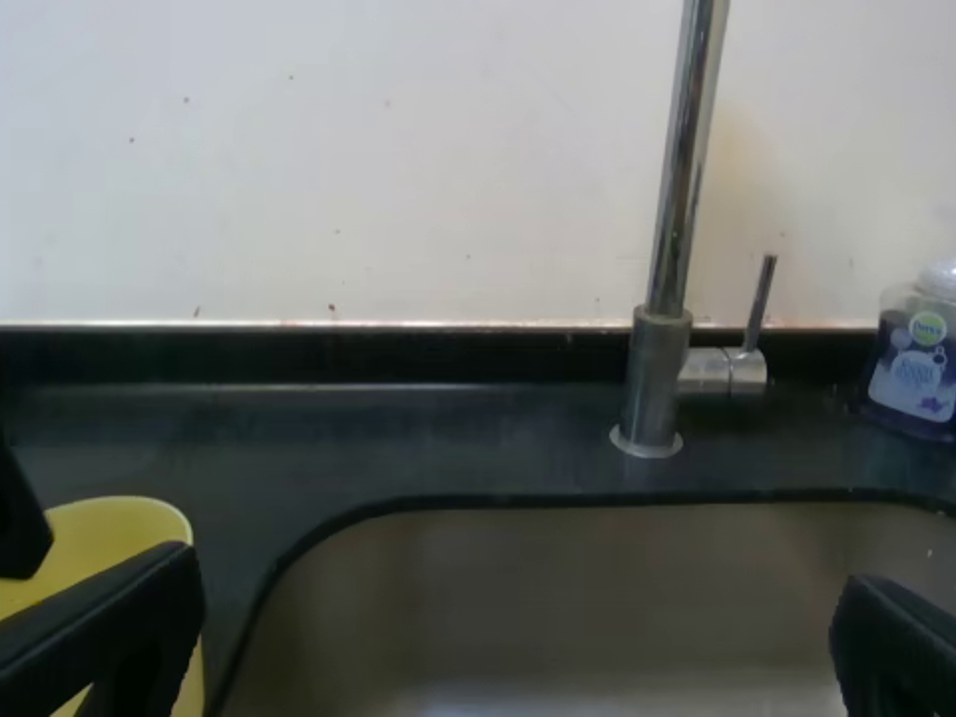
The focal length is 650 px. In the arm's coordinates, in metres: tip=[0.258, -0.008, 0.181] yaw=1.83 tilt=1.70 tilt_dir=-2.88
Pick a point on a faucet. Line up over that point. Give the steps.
Faucet: at (682, 238)
Spot straight below the gripper: below the picture
Gap right in the picture ≈ 0.064 m
Gap up in the picture ≈ 0.261 m
Picture right, in the arm's axes = (cos(yaw), sin(yaw)) = (cos(1.83), sin(1.83)) = (-0.256, 0.967)
Picture up, in the arm's axes = (-sin(yaw), cos(yaw)) = (-0.967, -0.256)
Move = gap right × picture right + gap up × picture up = 0.064 × (-0.256, 0.967) + 0.261 × (-0.967, -0.256) = (-0.269, -0.005) m
Target = tip + move = (0.258, -0.008) + (-0.269, -0.005) = (-0.011, -0.013) m
Distance to move = √((-0.269)² + (-0.005)²) = 0.269 m
Lined up already (within 0.02 m)? 0.269 ≥ 0.02, so no
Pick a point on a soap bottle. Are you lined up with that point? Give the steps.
Soap bottle: at (941, 359)
Spot straight below the gripper: below the picture
Gap right in the picture ≈ 0.228 m
Gap up in the picture ≈ 0.288 m
Picture right, in the arm's axes = (cos(yaw), sin(yaw)) = (cos(1.83), sin(1.83)) = (-0.256, 0.967)
Picture up, in the arm's axes = (-sin(yaw), cos(yaw)) = (-0.967, -0.256)
Move = gap right × picture right + gap up × picture up = 0.228 × (-0.256, 0.967) + 0.288 × (-0.967, -0.256) = (-0.337, 0.147) m
Target = tip + move = (0.258, -0.008) + (-0.337, 0.147) = (-0.079, 0.139) m
Distance to move = √((-0.337)² + 0.147²) = 0.368 m
Lined up (within 0.02 m)? 0.368 ≥ 0.02, so no
